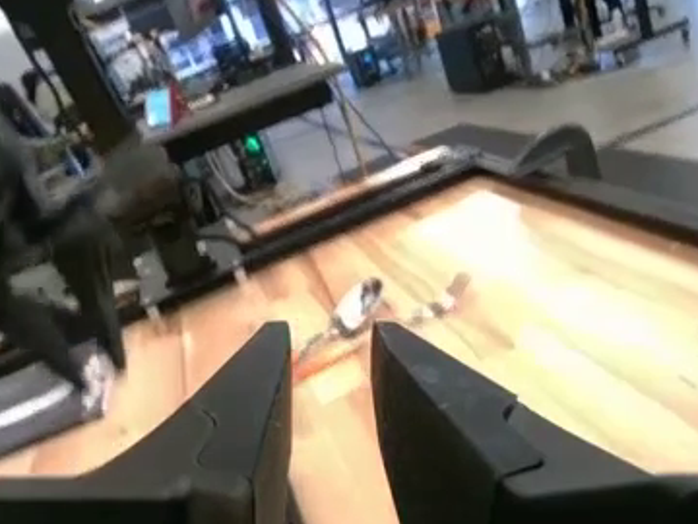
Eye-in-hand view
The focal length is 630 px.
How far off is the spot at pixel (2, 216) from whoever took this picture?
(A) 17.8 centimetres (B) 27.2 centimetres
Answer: B
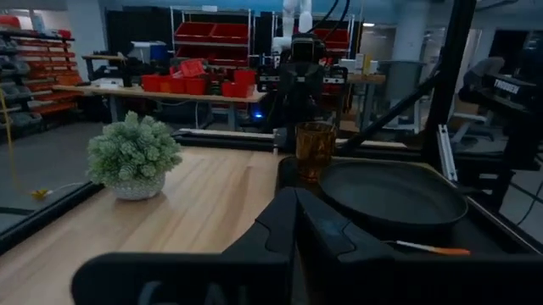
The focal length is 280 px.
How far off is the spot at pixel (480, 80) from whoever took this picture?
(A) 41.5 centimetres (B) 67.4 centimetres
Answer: B
